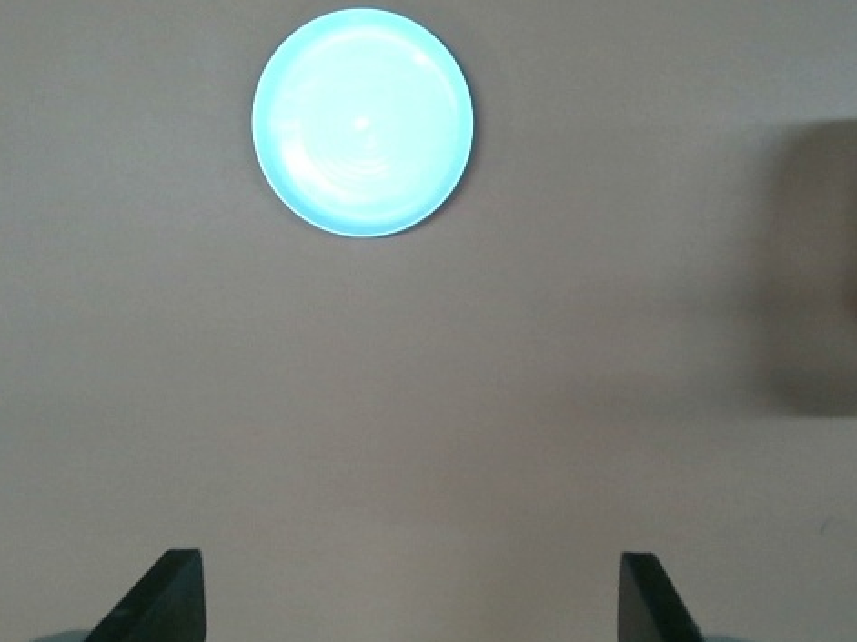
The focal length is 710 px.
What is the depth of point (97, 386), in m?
0.649
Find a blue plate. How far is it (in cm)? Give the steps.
Location: (362, 110)
Endpoints: (362, 10), (362, 235)
Span in the image = 235 - 10 = 225 px
Physical span: about 18.4 cm
Distance from the camera = focal length * physical span / span in the image = 710 * 18.4 / 225 = 58.1 cm
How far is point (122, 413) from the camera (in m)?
0.652
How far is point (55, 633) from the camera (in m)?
0.691
